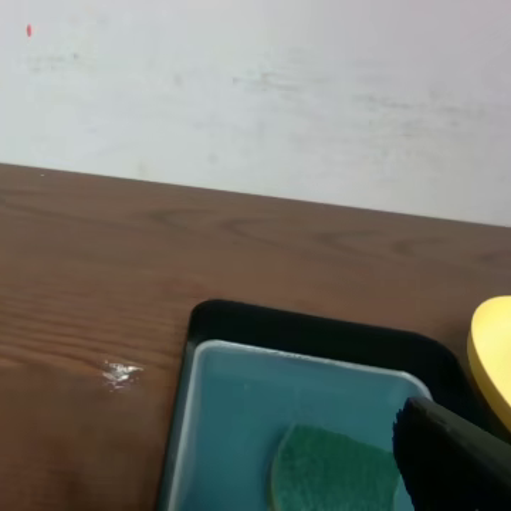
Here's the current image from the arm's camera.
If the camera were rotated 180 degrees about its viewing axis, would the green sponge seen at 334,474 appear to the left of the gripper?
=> yes
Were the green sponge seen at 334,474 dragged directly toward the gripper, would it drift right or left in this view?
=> left
